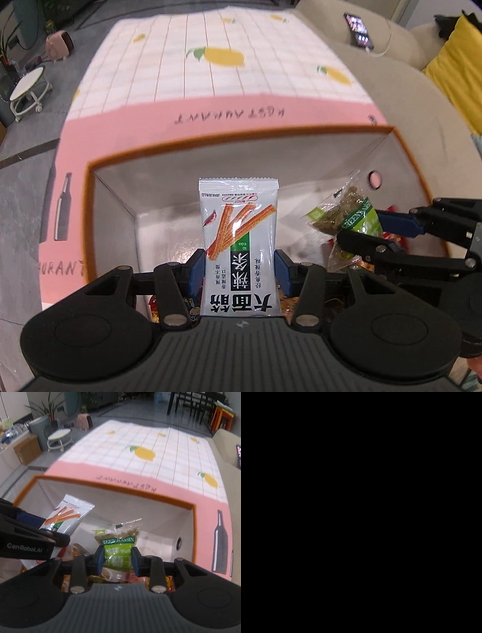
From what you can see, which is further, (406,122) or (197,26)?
(197,26)

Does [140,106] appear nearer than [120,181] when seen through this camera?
No

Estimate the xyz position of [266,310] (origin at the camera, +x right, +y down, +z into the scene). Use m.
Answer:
(0.015, 0.069, 0.132)

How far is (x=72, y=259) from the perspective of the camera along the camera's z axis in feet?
0.673

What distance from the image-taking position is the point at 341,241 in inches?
5.98

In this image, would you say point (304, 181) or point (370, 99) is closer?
point (304, 181)

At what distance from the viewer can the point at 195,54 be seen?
1.223 feet

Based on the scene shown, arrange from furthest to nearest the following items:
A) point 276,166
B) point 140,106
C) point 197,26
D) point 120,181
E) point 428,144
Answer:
point 197,26
point 428,144
point 140,106
point 276,166
point 120,181

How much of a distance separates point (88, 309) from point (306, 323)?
0.230 feet

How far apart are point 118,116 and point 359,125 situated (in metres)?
0.326

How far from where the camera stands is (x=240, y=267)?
140 millimetres

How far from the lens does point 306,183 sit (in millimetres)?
273

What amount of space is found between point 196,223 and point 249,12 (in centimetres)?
65.9

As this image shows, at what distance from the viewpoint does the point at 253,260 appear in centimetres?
14.2

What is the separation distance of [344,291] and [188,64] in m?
0.427

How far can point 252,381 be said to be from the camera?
39 mm

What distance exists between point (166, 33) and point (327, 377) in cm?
62.2

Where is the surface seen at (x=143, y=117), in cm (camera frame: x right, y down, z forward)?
(-14.9, -12.7, 29.5)

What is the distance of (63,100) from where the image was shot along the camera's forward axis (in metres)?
0.805

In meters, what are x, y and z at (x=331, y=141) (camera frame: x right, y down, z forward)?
(0.084, -0.057, 0.196)

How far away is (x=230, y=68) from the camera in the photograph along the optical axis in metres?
0.362

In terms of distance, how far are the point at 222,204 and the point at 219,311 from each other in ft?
0.231

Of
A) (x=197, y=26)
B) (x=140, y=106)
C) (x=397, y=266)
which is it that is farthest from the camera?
(x=197, y=26)
